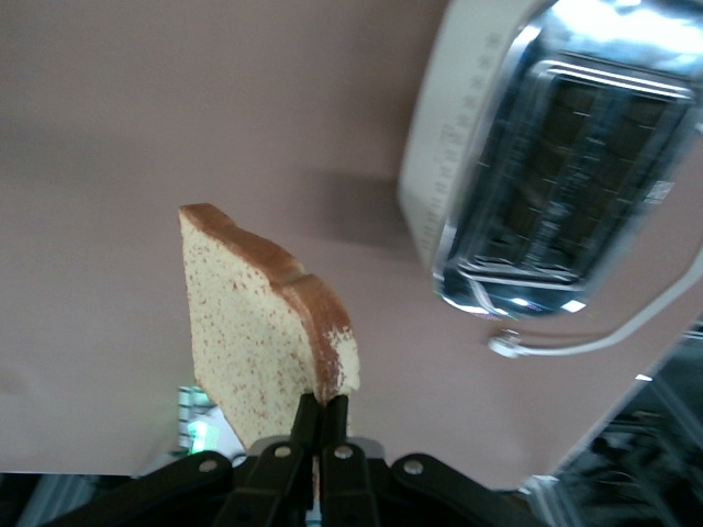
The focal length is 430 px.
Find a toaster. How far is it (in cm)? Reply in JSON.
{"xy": [557, 115], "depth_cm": 27.4}
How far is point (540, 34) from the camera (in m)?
0.243
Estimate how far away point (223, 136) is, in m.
0.438
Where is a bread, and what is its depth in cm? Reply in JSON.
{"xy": [275, 340], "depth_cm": 16.0}
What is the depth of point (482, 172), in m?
0.293
